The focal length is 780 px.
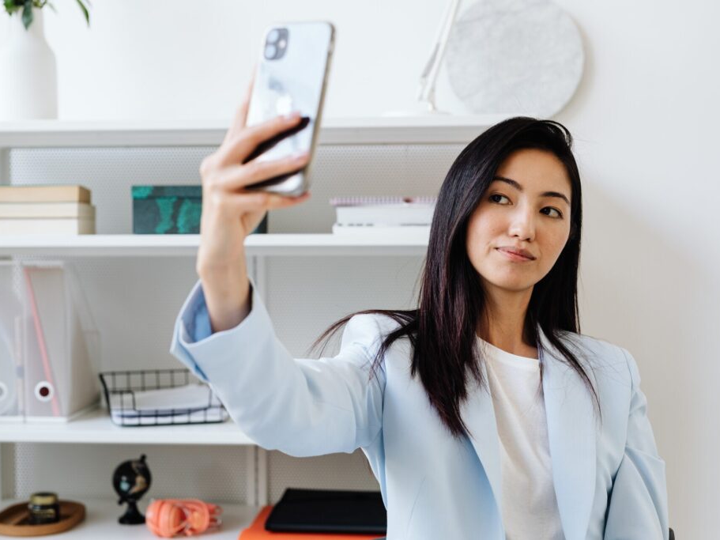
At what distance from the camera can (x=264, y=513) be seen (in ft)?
6.31

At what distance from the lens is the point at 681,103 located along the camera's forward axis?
6.52 feet

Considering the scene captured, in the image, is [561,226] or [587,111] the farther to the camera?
[587,111]

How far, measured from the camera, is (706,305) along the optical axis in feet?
6.53

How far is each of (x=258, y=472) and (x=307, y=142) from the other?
162 centimetres

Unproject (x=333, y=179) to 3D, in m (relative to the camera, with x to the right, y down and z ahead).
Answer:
(-0.07, -0.24, 2.06)

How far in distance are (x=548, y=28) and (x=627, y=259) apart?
62 centimetres

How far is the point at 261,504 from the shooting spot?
6.83 ft

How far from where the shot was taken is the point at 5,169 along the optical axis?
2.11m

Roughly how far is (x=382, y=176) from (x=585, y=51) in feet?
1.99

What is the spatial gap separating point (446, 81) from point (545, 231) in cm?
96

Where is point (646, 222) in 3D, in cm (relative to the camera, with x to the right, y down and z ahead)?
(73, -12, 199)

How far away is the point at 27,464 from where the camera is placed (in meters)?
2.13

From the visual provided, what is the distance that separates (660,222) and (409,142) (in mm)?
671

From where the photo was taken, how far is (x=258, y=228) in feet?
5.96

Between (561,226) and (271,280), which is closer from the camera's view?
(561,226)

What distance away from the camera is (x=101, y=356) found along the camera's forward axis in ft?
6.84

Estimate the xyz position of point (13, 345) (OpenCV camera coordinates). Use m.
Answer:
(-0.83, 0.18, 1.85)

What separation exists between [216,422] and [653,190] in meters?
1.23

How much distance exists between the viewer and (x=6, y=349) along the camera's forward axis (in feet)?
6.07

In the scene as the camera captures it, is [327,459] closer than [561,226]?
No
